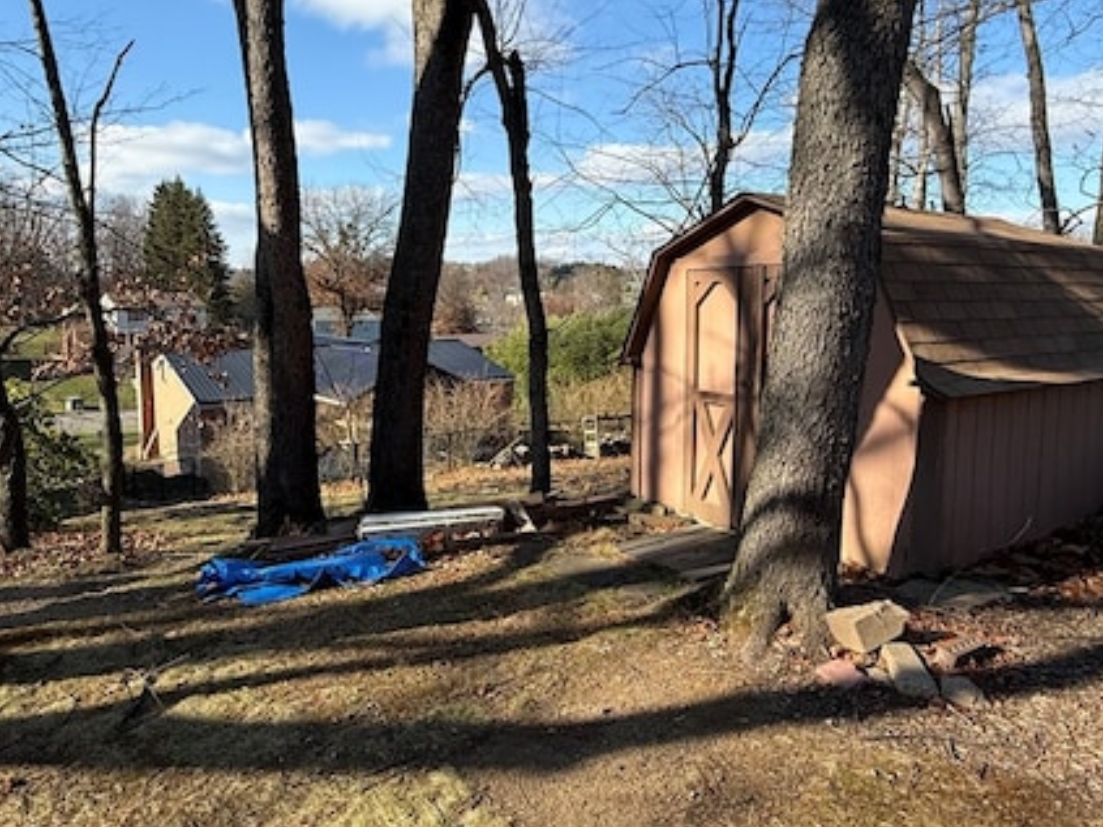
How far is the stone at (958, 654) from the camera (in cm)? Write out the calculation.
Edge pixels: (929, 664), (998, 649)
True span ≈ 36.8 cm
Apparent span = sqrt((998 - 929)^2 + (664 - 649)^2) = 71 px
Focal length ≈ 780 px
Distance = focal length * true span / apparent span = 780 * 36.8 / 71 = 404.3 cm
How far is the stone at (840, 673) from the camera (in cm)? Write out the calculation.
Edge pixels: (813, 673), (866, 673)
True span ≈ 26.5 cm
Apparent span = 866 - 813 = 53 px
Distance = focal length * true span / apparent span = 780 * 26.5 / 53 = 390.0 cm
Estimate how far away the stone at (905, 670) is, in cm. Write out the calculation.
Edge pixels: (888, 643), (927, 700)
True span ≈ 34.6 cm
Apparent span = sqrt((927 - 888)^2 + (700 - 643)^2) = 69 px
Distance = focal length * true span / apparent span = 780 * 34.6 / 69 = 391.1 cm
